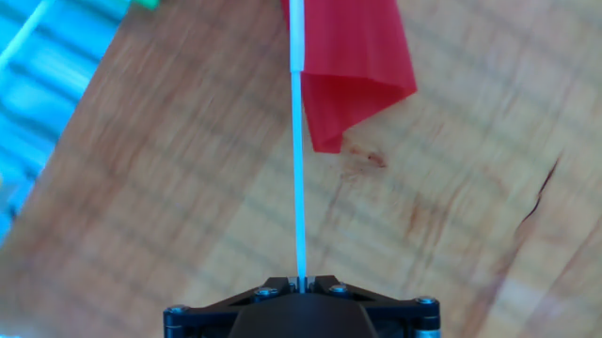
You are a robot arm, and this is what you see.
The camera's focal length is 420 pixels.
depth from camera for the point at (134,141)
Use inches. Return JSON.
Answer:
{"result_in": 14.5}
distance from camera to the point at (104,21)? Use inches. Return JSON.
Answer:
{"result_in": 14.2}
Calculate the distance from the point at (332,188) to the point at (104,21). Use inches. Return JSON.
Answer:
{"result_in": 9.4}
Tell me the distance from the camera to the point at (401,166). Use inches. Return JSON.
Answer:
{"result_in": 14.4}
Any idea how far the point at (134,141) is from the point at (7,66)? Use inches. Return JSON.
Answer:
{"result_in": 5.0}
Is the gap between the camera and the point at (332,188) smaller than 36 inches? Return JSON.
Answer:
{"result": true}
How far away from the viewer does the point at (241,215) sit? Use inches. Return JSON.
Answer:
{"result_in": 14.7}
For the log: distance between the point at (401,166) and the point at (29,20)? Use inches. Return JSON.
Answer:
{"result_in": 13.4}
